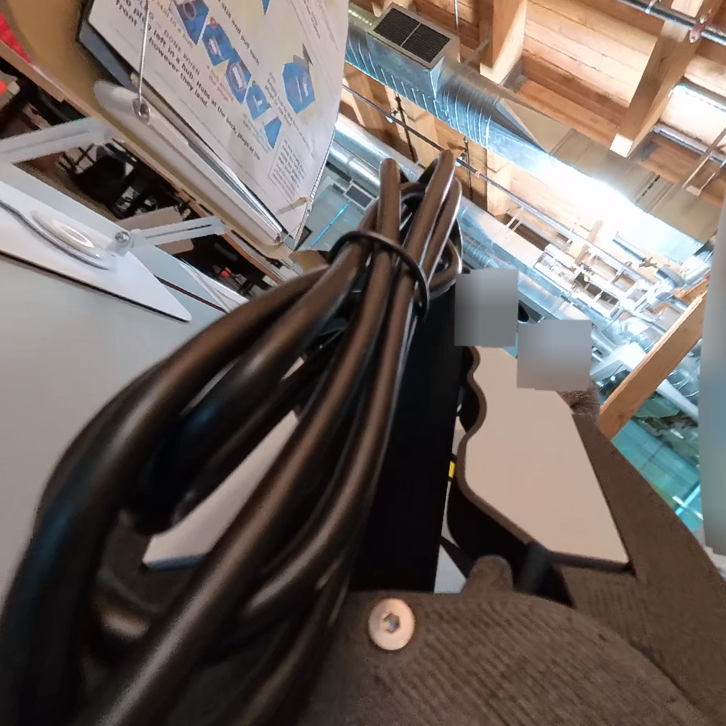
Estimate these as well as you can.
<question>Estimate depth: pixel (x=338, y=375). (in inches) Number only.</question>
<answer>2.7</answer>
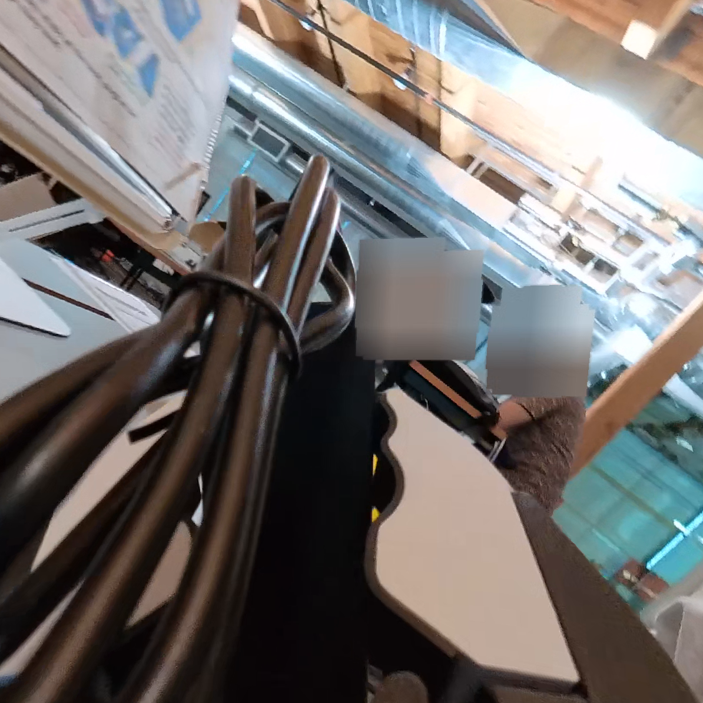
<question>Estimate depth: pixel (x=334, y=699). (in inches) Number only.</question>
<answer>3.4</answer>
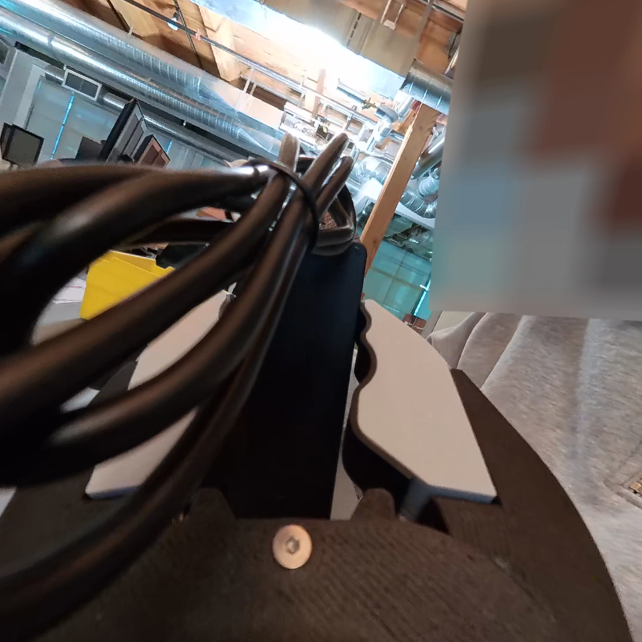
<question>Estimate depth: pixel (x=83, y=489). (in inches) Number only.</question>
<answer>2.3</answer>
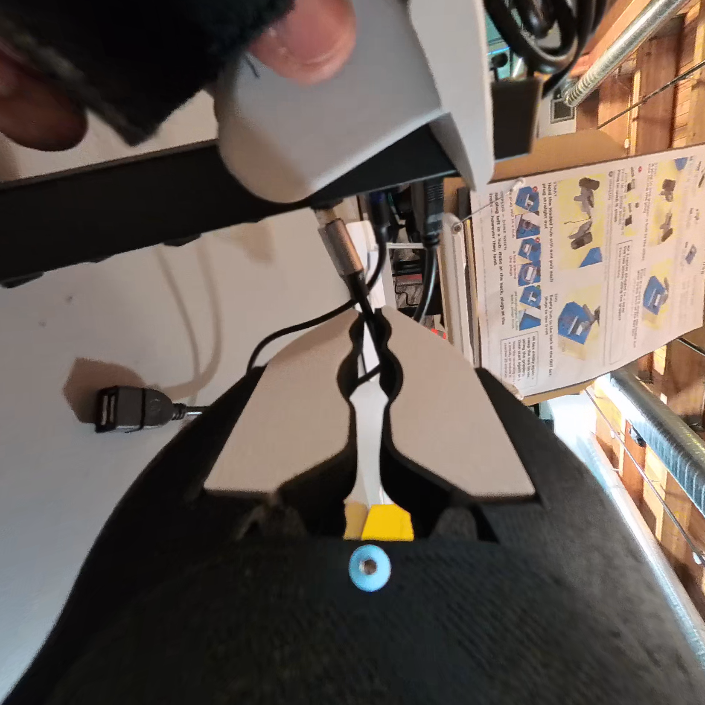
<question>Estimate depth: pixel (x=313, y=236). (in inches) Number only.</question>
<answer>13.7</answer>
